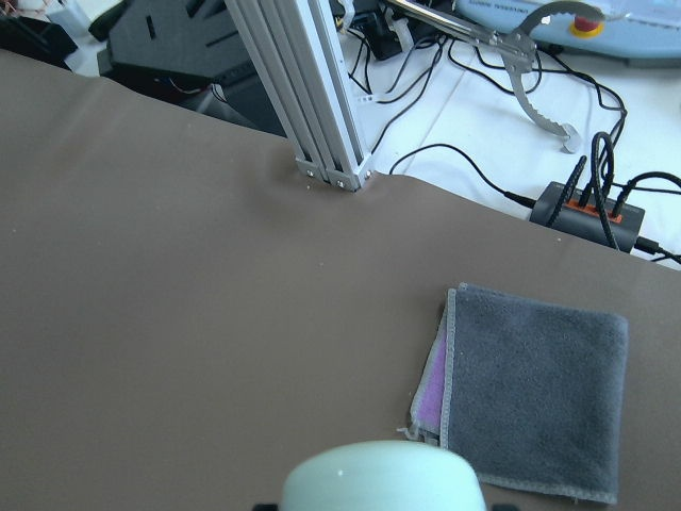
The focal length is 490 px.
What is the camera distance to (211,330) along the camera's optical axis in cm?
42.0

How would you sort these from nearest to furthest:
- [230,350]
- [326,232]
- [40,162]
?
[230,350] < [326,232] < [40,162]

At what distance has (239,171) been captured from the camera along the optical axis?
1.634ft

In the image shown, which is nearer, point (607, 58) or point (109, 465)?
point (109, 465)

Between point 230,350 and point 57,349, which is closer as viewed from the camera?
point 230,350

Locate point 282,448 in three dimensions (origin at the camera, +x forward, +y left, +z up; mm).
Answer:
(360, 43, -142)

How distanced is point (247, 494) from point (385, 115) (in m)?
0.463

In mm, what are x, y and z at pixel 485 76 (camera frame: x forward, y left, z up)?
(623, -182, 225)

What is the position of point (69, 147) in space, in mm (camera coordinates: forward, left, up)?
(581, 322, 126)

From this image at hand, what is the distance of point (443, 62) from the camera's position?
649 millimetres

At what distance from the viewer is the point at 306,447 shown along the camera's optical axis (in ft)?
1.168

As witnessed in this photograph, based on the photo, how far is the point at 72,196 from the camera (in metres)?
0.541

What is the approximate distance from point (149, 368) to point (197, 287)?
7.9 cm

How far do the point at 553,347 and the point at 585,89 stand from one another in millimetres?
375

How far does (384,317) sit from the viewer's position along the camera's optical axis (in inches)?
15.32

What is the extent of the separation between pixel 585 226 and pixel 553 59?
0.268 m

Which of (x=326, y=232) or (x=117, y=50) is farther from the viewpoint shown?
(x=117, y=50)

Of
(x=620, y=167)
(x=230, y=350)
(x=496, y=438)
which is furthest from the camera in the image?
(x=620, y=167)

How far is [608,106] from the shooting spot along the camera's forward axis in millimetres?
556

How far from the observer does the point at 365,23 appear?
0.666 metres

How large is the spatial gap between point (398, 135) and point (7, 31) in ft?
1.887

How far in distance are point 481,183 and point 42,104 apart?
1.845 ft

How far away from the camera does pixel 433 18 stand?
1.999 ft
